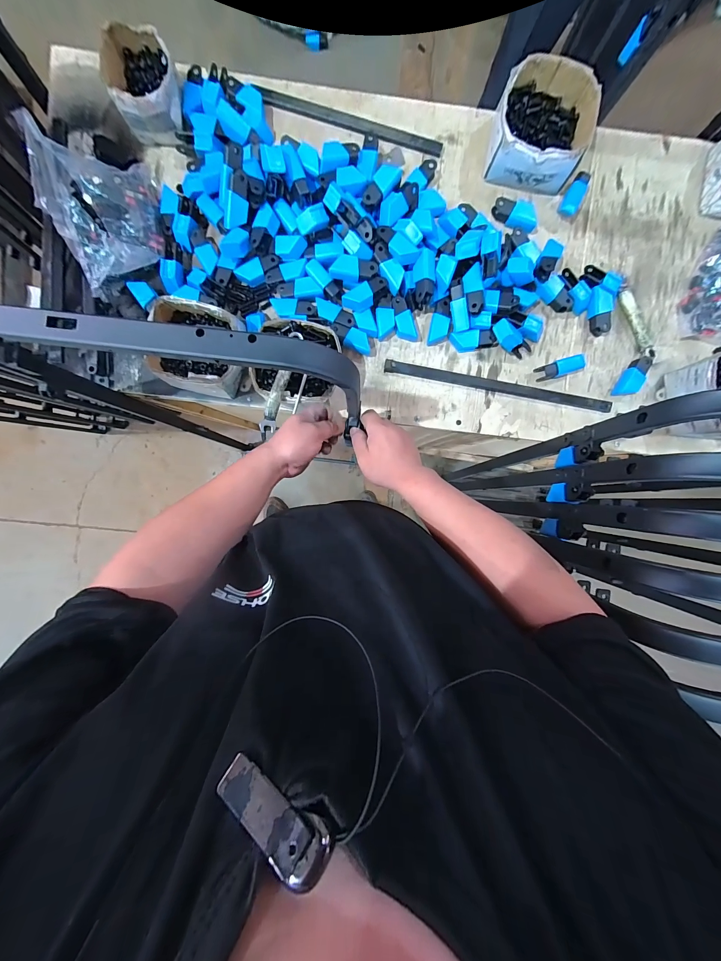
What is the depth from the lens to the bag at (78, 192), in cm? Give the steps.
Opposite edges: (20, 110), (127, 275)
Physical size across the view ≈ 33.4 cm
Size in the image = √((127 − 20)² + (275 − 110)²) = 197 px
Focal length ≈ 310 px
Distance = focal length × physical size ÷ size in the image = 310 × 33.4 ÷ 197 = 52.6 cm
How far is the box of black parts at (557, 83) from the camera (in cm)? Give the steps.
Opposite edges: (562, 56), (531, 193)
Physical size across the view ≈ 25.5 cm
Size in the image = √((562 − 531)² + (193 − 56)²) = 140 px
Distance = focal length × physical size ÷ size in the image = 310 × 25.5 ÷ 140 = 56.5 cm
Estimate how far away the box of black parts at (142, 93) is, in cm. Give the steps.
Opposite edges: (115, 22), (170, 146)
Physical size across the view ≈ 23.7 cm
Size in the image = √((170 − 115)² + (146 − 22)²) = 136 px
Distance = focal length × physical size ÷ size in the image = 310 × 23.7 ÷ 136 = 54.0 cm
